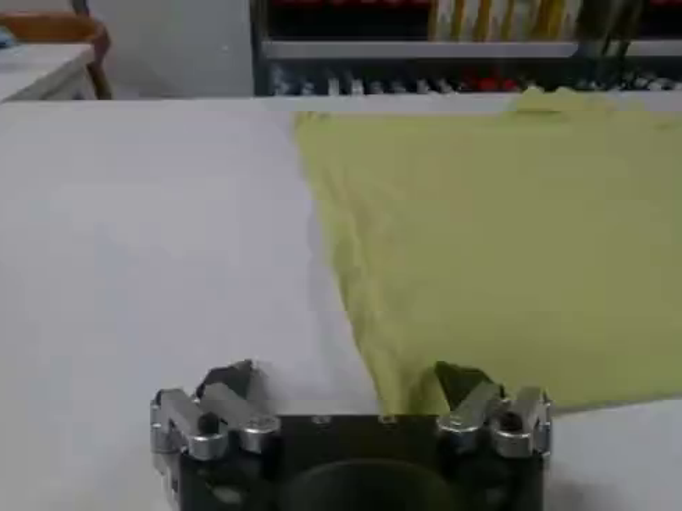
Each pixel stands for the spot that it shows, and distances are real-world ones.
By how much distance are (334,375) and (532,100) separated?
521 millimetres

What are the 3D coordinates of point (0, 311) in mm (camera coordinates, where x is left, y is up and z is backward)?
(198, -33, -254)

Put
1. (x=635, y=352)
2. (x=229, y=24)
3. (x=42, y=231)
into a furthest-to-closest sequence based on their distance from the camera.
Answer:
(x=229, y=24), (x=42, y=231), (x=635, y=352)

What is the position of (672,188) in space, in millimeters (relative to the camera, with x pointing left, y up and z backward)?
(-292, 59, -417)

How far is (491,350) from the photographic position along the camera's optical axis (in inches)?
9.65

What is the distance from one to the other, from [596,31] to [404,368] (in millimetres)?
1399

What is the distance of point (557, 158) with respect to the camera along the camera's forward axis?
0.462 meters

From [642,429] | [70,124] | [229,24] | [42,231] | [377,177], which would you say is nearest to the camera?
[642,429]

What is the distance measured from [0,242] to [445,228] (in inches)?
12.63

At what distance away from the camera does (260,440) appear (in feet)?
0.423

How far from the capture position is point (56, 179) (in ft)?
1.290

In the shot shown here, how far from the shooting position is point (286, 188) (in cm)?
39.3

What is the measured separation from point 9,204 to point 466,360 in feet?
1.193

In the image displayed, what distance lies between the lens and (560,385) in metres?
0.228

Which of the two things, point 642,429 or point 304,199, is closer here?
point 642,429

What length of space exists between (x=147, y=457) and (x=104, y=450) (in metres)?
0.019

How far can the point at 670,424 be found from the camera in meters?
0.215

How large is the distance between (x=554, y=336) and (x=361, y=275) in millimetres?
115

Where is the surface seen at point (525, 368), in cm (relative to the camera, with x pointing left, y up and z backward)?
(-9.4, -5.8, -23.6)

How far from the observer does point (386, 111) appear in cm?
56.6

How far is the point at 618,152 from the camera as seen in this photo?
0.479 metres

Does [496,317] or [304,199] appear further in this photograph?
[304,199]
